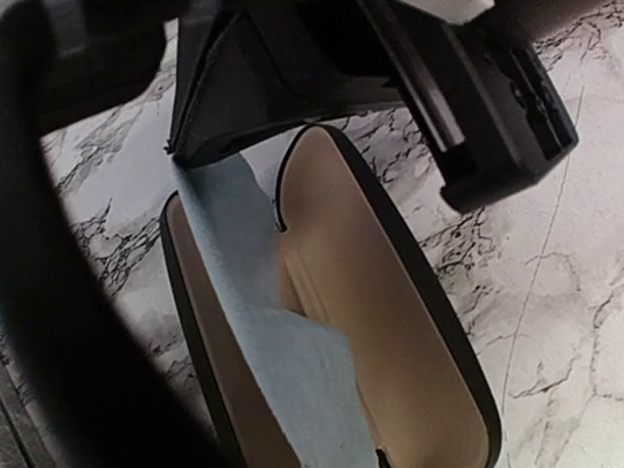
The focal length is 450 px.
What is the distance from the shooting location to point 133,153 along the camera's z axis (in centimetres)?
27.9

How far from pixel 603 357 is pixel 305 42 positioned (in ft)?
0.589

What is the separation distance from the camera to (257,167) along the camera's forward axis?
0.815 feet

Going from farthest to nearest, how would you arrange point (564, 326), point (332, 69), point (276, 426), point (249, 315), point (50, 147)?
point (50, 147), point (564, 326), point (276, 426), point (249, 315), point (332, 69)

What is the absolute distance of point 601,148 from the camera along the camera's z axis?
20.4cm

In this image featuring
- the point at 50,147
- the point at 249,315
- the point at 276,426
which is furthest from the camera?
the point at 50,147

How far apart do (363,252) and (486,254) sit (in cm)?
6.7

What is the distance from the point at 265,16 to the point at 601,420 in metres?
0.193

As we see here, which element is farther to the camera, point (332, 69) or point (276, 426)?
point (276, 426)

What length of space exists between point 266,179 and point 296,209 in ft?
0.132

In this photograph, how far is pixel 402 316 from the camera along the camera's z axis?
153 millimetres

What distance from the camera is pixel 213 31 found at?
84 millimetres

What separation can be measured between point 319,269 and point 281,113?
127mm

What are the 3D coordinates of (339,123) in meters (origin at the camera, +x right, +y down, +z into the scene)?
(0.015, -0.062, 0.247)

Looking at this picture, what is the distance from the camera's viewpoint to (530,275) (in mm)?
189

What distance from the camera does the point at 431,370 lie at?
5.59 inches

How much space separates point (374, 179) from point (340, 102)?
0.308ft

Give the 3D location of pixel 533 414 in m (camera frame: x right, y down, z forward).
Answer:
(0.093, 0.074, 0.164)

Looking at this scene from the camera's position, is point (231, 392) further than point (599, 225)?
No

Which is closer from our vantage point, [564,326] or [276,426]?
[276,426]

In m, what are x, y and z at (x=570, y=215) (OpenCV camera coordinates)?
(0.124, -0.010, 0.195)

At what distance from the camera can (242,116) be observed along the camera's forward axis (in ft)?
0.293

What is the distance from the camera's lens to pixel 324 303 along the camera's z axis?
0.198m
